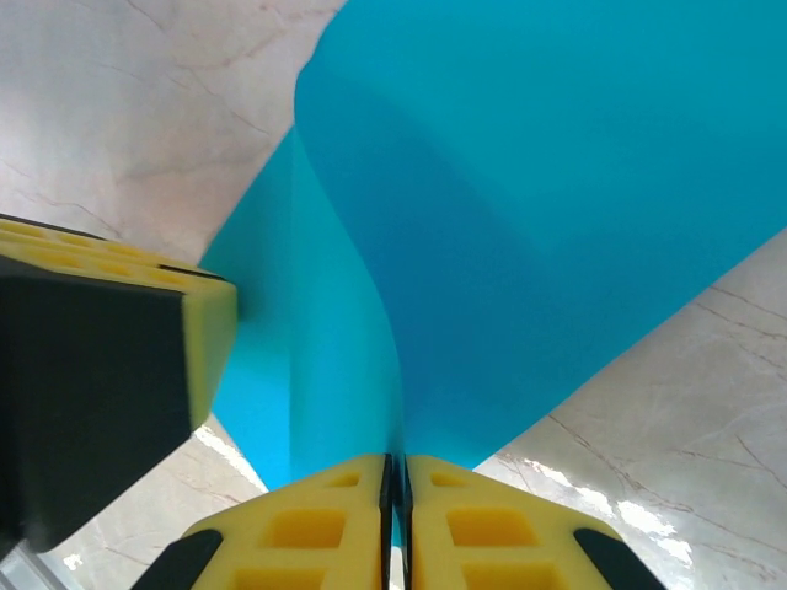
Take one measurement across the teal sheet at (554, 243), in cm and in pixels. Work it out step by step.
Real span ≈ 13.5 cm
Opposite edges: (213, 243), (760, 243)
Span in the image = 760 − 213 = 547 px
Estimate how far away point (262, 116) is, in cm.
13.4
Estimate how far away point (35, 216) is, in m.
0.184
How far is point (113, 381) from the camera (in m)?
0.096
